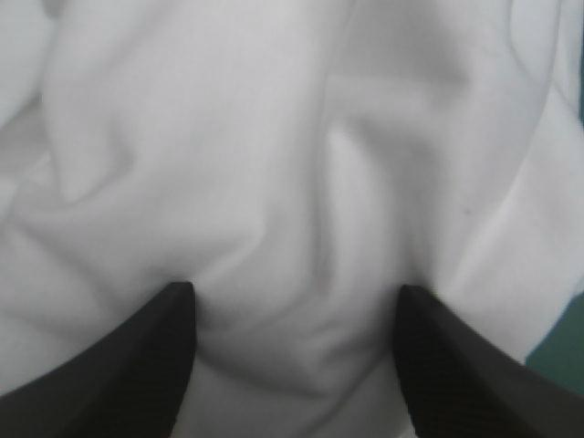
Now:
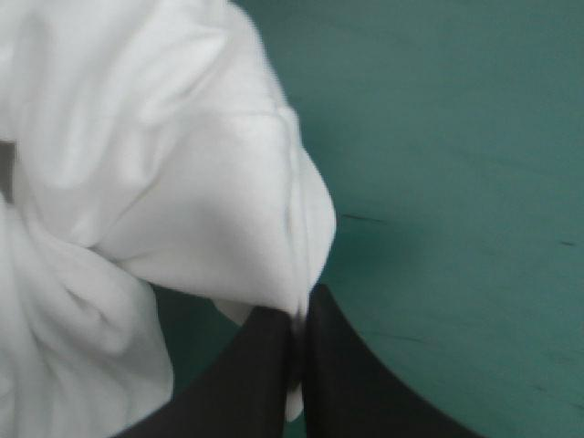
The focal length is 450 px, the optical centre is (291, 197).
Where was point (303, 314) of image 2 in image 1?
on the gripper
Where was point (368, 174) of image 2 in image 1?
out of view
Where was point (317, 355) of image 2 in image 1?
on the gripper
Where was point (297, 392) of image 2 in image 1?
on the gripper
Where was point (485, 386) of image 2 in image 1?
out of view
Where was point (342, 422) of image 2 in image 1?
on the gripper
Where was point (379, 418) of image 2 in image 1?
on the gripper
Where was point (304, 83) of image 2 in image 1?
out of view
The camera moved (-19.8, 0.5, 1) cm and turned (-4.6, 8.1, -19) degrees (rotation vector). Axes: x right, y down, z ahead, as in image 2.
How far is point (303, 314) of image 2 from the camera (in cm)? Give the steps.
Match in image 1: it moves with the camera, so can't triangulate
Depth by eye ≈ 10.4 cm
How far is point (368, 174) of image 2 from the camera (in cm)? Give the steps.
Match in image 1: out of view, so can't triangulate
Depth by eye ≈ 15.6 cm
